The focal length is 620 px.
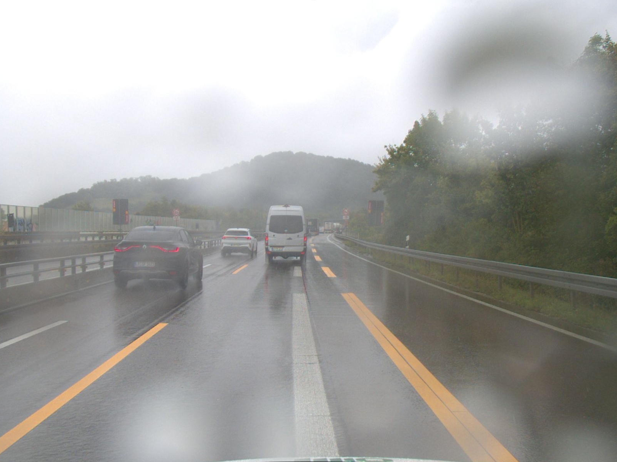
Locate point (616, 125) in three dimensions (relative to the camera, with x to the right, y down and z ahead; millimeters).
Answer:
(8431, -2756, 17021)

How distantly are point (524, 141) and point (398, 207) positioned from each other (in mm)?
29562

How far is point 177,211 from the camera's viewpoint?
67.2 meters

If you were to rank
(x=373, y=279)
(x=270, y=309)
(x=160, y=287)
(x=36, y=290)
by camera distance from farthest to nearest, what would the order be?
1. (x=373, y=279)
2. (x=270, y=309)
3. (x=160, y=287)
4. (x=36, y=290)

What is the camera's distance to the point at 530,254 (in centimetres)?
2322

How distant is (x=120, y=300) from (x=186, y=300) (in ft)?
4.93

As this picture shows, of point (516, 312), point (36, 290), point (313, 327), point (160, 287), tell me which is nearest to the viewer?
point (313, 327)

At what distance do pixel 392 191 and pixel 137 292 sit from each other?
125 ft

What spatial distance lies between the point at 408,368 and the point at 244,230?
28.3 metres

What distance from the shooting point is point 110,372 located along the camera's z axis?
6.62 metres

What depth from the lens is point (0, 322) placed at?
10017mm

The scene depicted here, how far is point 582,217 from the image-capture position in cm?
1941

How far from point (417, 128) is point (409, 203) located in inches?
209

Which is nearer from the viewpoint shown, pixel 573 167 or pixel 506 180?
pixel 573 167

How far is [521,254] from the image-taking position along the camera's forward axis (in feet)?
76.5

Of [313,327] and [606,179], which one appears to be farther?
[606,179]

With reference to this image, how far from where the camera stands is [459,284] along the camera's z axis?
60.4 feet

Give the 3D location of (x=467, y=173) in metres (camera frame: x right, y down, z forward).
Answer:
(8.35, -2.86, 32.65)

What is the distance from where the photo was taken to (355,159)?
225 ft

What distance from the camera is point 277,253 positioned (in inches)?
1127

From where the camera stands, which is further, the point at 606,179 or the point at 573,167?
the point at 573,167

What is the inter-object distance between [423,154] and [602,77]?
86.7 ft

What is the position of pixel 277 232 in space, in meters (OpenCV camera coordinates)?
(-1.40, 0.06, 28.64)
